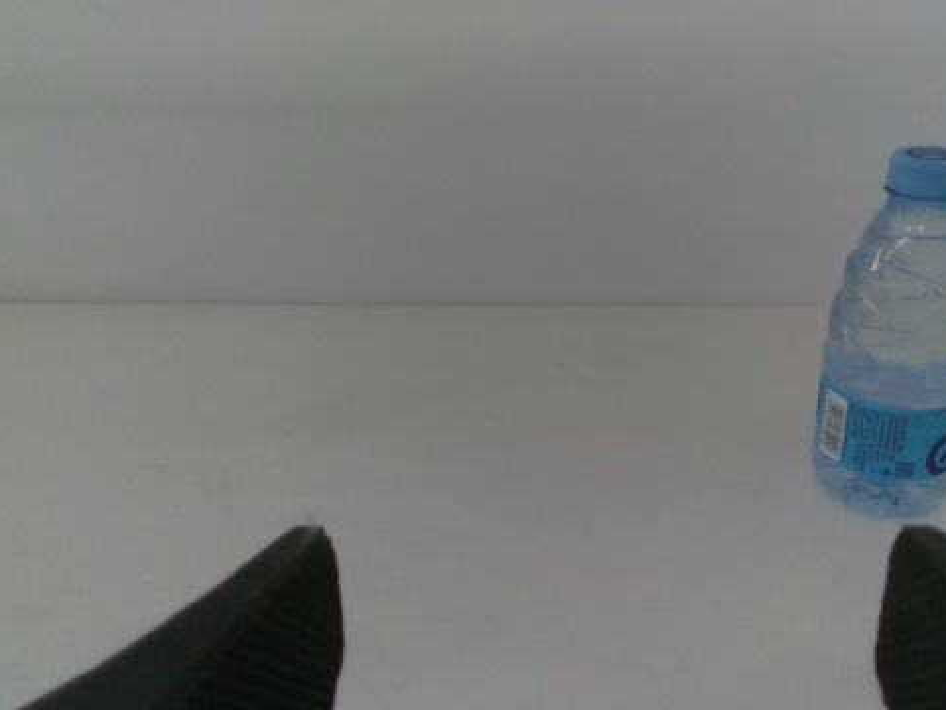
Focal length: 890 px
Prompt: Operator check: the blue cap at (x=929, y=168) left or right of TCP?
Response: Right

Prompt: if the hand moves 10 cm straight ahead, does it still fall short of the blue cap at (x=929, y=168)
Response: Yes

